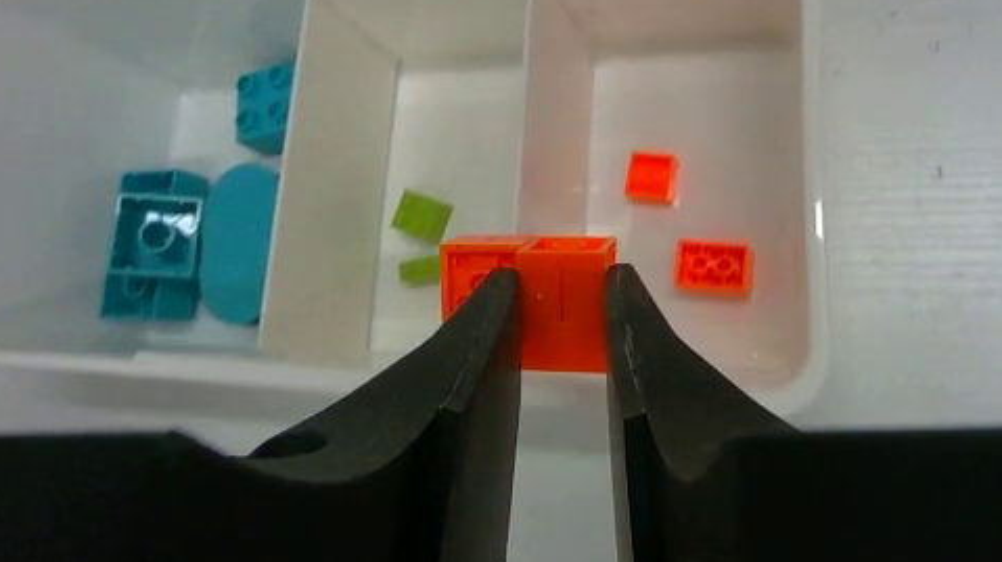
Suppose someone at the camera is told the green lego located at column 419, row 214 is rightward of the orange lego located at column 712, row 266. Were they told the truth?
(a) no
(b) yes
a

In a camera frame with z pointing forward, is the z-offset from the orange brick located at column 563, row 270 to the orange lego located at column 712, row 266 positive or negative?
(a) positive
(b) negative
a

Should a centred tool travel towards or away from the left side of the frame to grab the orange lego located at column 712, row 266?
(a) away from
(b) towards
a

